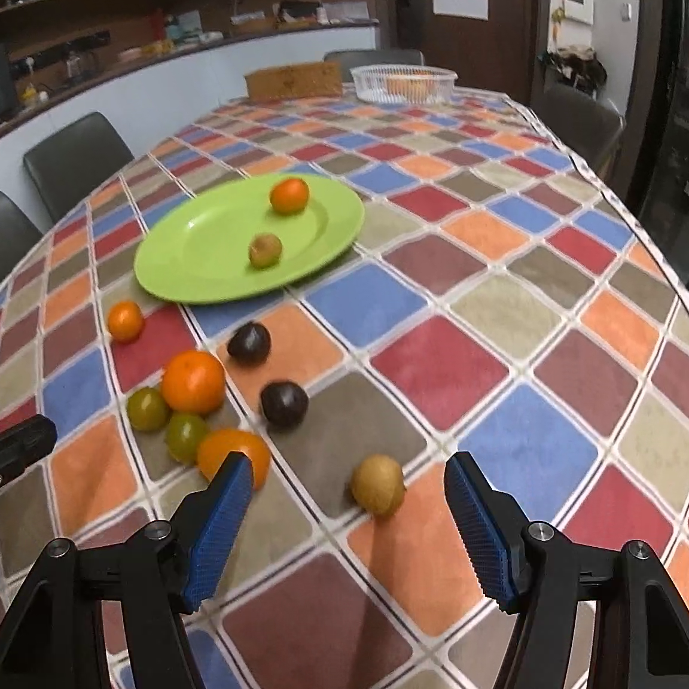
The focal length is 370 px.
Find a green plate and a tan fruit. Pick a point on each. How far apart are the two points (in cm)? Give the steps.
Green plate: pixel (200, 257), depth ≈ 31.2 cm
Tan fruit: pixel (378, 484), depth ≈ 15.8 cm
Offset in the image plane ≈ 21.1 cm
Depth offset = 31.2 − 15.8 = 15.4 cm
Distance = √(offset in the image plane² + depth offset²) = √(21.1² + 15.4²) = 26.1 cm
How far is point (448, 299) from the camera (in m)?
0.262
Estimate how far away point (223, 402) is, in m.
0.216
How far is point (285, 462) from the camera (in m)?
0.190
